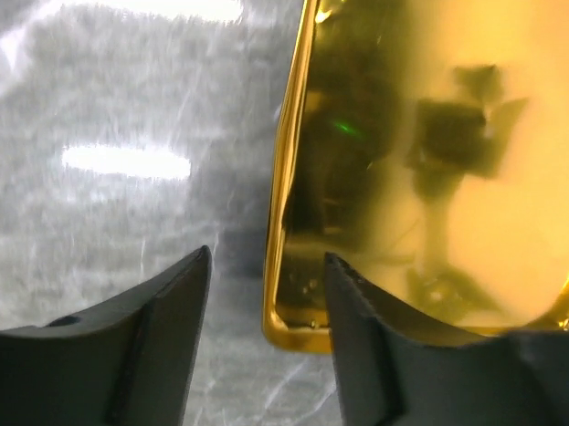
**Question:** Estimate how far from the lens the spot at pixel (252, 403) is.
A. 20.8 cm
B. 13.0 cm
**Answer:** A. 20.8 cm

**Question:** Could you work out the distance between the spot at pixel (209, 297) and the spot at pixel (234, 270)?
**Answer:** 2.0 cm

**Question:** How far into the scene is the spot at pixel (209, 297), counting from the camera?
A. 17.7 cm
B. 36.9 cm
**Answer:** A. 17.7 cm

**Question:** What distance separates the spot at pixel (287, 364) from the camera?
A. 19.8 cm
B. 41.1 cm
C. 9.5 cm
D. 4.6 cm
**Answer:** A. 19.8 cm

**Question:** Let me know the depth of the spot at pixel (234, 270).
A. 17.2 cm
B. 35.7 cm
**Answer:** A. 17.2 cm

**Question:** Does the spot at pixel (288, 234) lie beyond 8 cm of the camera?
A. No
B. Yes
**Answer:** B. Yes

